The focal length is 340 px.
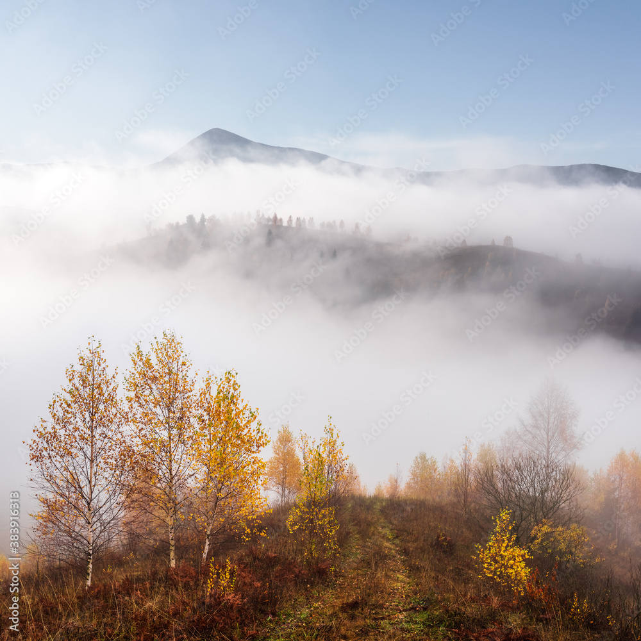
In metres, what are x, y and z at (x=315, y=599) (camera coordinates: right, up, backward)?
(-0.22, -11.09, -13.33)

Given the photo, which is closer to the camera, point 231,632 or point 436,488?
point 231,632

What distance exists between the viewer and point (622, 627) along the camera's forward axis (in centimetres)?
944

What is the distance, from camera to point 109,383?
52.6 feet

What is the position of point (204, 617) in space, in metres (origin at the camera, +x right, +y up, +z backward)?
(-3.42, -8.74, -9.87)

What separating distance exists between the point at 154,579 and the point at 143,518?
15478 millimetres

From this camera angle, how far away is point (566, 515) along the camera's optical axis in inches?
1087

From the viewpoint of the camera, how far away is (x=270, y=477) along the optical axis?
51312mm

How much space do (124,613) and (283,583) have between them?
19.3 feet

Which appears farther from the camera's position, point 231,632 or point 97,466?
point 97,466

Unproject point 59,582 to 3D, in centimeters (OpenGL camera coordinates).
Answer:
(-1150, -1156, -1477)

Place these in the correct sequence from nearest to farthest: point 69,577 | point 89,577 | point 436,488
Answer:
1. point 89,577
2. point 69,577
3. point 436,488

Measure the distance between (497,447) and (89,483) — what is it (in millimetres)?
79560

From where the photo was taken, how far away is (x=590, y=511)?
173 ft

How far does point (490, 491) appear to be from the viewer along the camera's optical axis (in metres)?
24.0

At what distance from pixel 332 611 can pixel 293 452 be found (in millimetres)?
42046

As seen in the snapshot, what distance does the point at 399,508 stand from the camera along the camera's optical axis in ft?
117

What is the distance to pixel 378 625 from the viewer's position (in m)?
11.1

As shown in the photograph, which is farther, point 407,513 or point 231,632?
point 407,513

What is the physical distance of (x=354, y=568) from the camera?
17.6m

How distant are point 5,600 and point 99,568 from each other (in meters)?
12.2

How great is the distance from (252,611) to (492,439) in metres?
82.8

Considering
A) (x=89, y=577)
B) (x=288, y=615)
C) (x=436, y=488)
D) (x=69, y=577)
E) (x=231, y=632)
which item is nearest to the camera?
(x=231, y=632)
